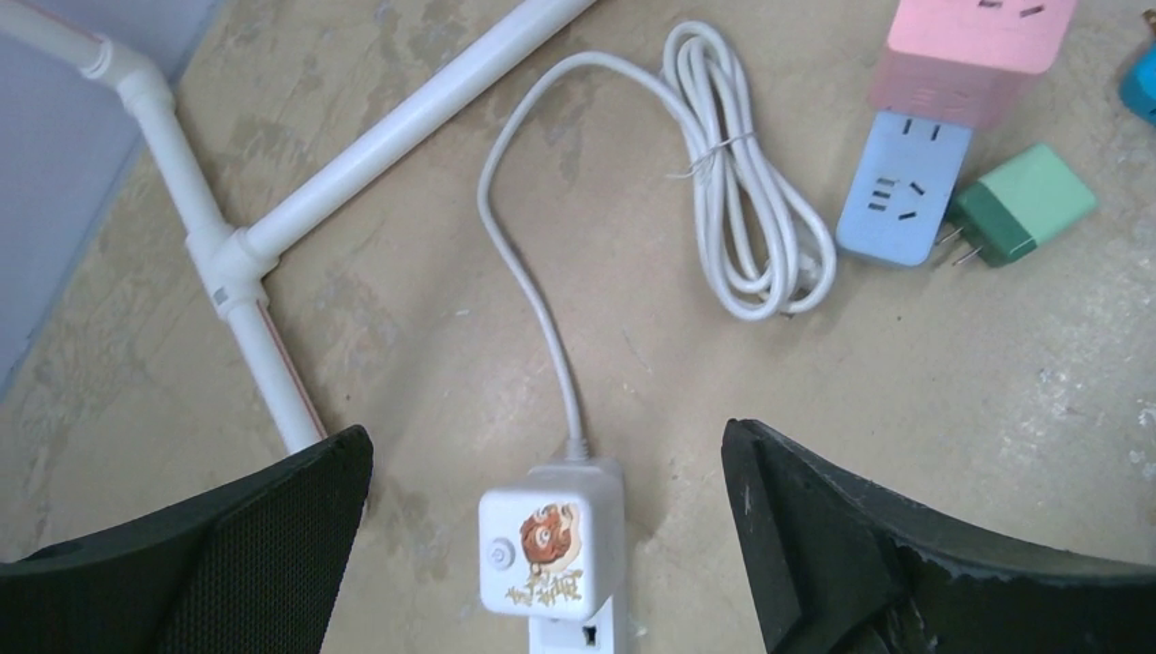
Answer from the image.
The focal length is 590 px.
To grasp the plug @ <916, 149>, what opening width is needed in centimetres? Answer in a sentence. A gripper closing on the plug @ <916, 149> needs an opening of about 4.4 cm.
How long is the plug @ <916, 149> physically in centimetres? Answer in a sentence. At its longest, the plug @ <916, 149> measures roughly 7.1 cm.
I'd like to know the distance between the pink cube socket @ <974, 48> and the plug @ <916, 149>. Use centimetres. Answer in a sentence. The actual distance between the pink cube socket @ <974, 48> and the plug @ <916, 149> is close to 6.2 cm.
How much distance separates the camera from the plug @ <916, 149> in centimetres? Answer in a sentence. The plug @ <916, 149> has a depth from the camera of 28.0 cm.
